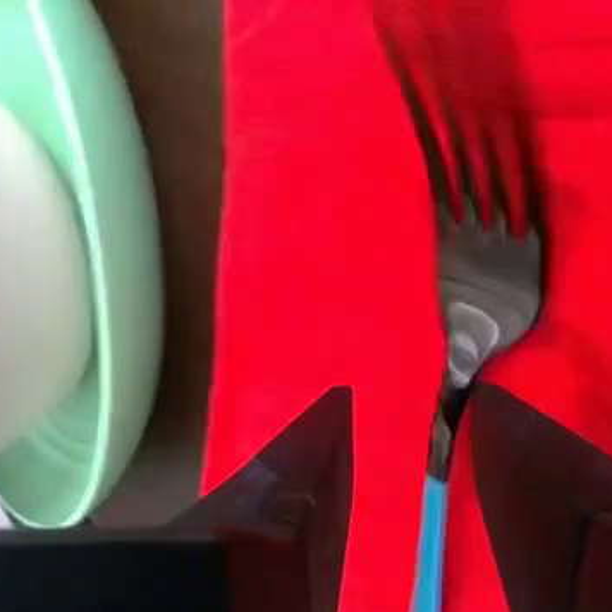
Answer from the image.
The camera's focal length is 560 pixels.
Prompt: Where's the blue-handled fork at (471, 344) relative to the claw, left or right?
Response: Right

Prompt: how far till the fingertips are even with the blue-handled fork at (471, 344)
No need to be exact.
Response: Around 7 mm

